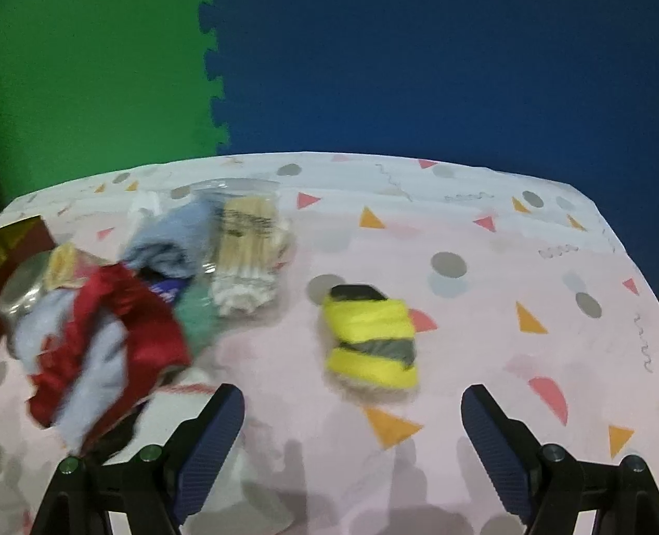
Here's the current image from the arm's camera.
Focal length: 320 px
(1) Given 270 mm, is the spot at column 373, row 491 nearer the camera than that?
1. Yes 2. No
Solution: 1
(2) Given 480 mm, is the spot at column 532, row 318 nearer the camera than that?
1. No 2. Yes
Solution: 2
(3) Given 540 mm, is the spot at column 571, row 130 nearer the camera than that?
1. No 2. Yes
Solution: 2
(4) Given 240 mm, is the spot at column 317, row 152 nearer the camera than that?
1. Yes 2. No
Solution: 2
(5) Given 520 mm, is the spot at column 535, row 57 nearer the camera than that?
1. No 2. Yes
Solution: 2
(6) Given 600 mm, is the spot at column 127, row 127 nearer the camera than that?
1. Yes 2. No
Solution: 1
